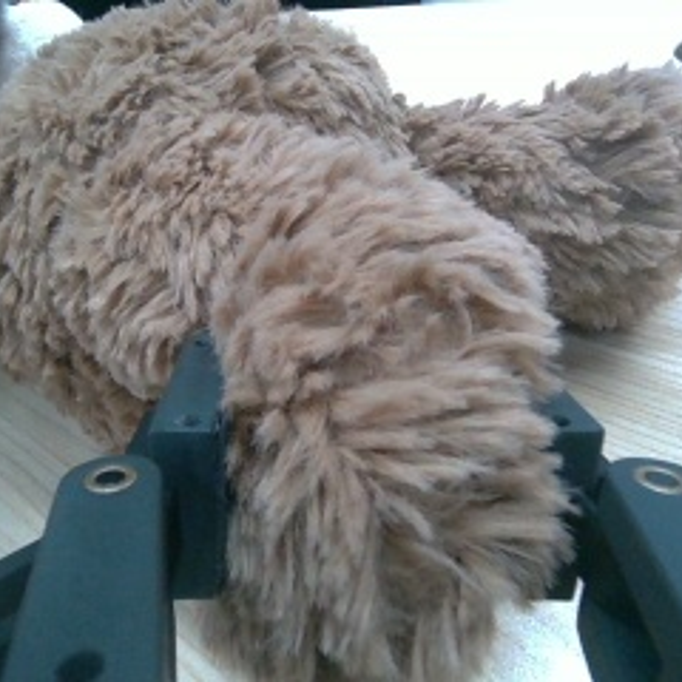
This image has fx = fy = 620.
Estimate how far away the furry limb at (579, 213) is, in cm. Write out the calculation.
Actual span ≈ 7.2 cm
Opposite edges: (555, 90), (601, 327)
Apparent span = √((601 − 555)² + (327 − 90)²) = 241 px
Distance from the camera = focal length × actual span ÷ apparent span = 620 × 7.2 ÷ 241 = 18.5 cm
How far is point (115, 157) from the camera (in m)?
0.124
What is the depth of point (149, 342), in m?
0.094
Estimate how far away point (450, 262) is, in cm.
7.5
